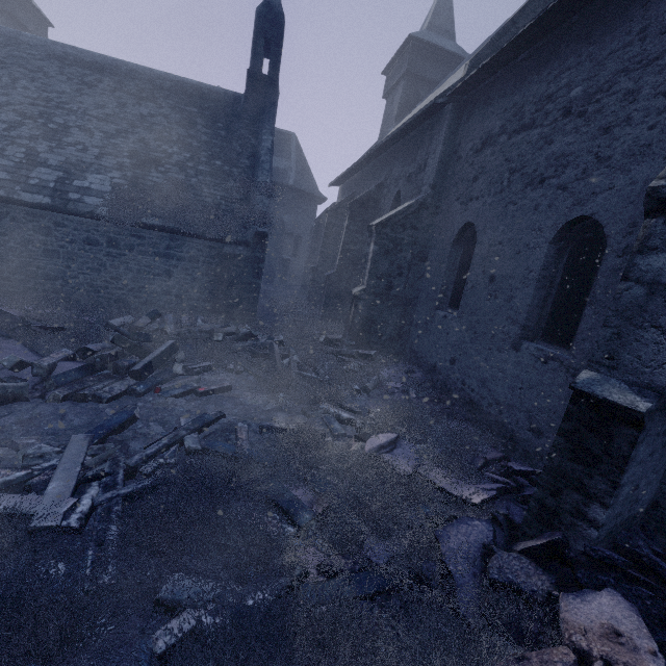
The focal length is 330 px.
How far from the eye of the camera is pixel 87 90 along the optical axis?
479 inches

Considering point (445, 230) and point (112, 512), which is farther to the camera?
point (445, 230)

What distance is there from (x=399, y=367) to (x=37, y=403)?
7218mm

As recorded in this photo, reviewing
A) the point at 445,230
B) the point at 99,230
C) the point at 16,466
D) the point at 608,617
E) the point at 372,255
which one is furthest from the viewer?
the point at 99,230

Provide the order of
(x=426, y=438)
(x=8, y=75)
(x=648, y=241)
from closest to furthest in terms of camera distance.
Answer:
1. (x=648, y=241)
2. (x=426, y=438)
3. (x=8, y=75)

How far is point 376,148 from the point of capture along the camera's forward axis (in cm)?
1242

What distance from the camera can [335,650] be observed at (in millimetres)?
2377

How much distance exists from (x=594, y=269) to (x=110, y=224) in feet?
37.9

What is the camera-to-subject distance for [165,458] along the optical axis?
413 centimetres

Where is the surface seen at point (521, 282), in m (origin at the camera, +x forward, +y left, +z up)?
(5.72, -3.24, 0.87)

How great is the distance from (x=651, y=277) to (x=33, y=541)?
571 cm

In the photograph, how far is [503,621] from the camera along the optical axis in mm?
2779

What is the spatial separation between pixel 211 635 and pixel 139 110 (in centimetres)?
1571

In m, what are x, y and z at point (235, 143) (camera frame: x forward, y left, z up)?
(12.84, 3.75, 7.32)

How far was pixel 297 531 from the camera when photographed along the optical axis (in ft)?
11.2

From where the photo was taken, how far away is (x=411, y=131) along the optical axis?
1050cm

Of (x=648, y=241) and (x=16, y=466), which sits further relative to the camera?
(x=16, y=466)

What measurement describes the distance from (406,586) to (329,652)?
0.81 m

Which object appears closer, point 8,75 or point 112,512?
point 112,512

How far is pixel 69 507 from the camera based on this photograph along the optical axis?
3141mm

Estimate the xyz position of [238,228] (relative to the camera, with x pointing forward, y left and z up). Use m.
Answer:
(10.55, 2.98, 3.31)

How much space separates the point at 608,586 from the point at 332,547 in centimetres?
240

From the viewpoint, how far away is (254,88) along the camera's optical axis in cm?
1421
